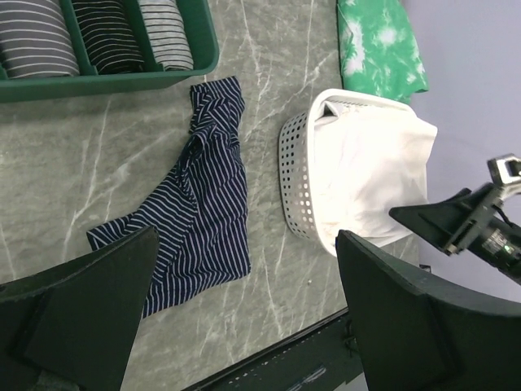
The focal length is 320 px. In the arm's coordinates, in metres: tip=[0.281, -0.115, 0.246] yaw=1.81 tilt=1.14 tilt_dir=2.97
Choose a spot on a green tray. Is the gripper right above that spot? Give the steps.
Green tray: pixel (20, 90)
Going straight down, the gripper lands at: (106, 230)
Error right in the picture ~ -0.082 m
Error up in the picture ~ 0.102 m
Picture right, in the arm's axes = (cos(yaw), sin(yaw)) = (cos(1.81), sin(1.81)) = (-0.237, 0.972)
Picture up, in the arm's axes = (-sin(yaw), cos(yaw)) = (-0.972, -0.237)
Move = error right * picture right + error up * picture up = -0.082 * (-0.237, 0.972) + 0.102 * (-0.972, -0.237) = (-0.080, -0.104) m
Goal = tip + move = (0.281, -0.115) + (-0.080, -0.104) = (0.201, -0.219) m
Length of the move = sqrt((-0.080)**2 + (-0.104)**2) = 0.131 m
Lined up (within 0.02 m)? 0.131 >= 0.02, so no
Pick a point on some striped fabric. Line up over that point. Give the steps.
Striped fabric: pixel (196, 209)
Going straight down, the gripper lands at: (106, 230)
Error right in the picture ~ 0.095 m
Error up in the picture ~ 0.026 m
Picture right, in the arm's axes = (cos(yaw), sin(yaw)) = (cos(1.81), sin(1.81)) = (-0.237, 0.972)
Picture up, in the arm's axes = (-sin(yaw), cos(yaw)) = (-0.972, -0.237)
Move = error right * picture right + error up * picture up = 0.095 * (-0.237, 0.972) + 0.026 * (-0.972, -0.237) = (-0.048, 0.086) m
Goal = tip + move = (0.281, -0.115) + (-0.048, 0.086) = (0.233, -0.029) m
Length of the move = sqrt((-0.048)**2 + 0.086**2) = 0.098 m
Lined up to begin with (within 0.02 m)? 0.098 >= 0.02, so no
